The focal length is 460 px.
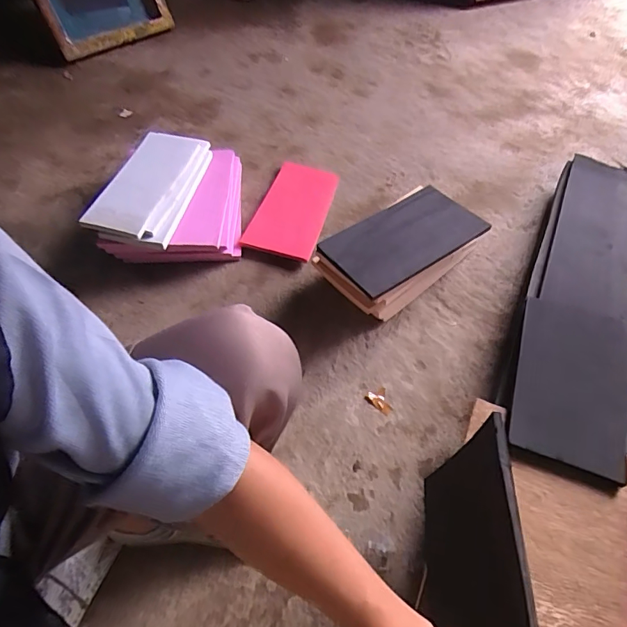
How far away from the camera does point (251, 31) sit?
1.509 m

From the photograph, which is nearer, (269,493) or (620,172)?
(269,493)

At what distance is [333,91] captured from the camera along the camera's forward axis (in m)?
1.281

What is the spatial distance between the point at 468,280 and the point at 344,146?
489 mm

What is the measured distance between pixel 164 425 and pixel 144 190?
2.394 ft

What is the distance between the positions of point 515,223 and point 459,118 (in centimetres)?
41.5

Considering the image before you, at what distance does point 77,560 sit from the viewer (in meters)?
0.550

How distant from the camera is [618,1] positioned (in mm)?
1872

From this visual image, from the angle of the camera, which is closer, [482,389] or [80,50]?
[482,389]

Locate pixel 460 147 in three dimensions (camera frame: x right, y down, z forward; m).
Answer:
(0.367, -0.415, 1.142)

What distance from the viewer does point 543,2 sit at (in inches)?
68.64

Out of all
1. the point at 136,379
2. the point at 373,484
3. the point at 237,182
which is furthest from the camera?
the point at 237,182

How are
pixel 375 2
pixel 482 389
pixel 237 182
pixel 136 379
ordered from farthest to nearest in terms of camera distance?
pixel 375 2 → pixel 237 182 → pixel 482 389 → pixel 136 379

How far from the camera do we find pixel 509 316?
835 mm

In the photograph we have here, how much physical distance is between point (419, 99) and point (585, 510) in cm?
110.9

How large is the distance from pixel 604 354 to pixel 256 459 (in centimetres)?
65.8

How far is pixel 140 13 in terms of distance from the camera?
1.478 metres

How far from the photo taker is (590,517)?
582 millimetres

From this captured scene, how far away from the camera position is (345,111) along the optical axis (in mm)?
1240

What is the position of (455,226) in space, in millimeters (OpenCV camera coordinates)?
(253, -155, 815)

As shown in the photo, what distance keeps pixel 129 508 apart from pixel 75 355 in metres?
0.114

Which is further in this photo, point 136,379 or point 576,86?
point 576,86

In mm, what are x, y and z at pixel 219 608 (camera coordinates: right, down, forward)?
(-121, 377, 584)
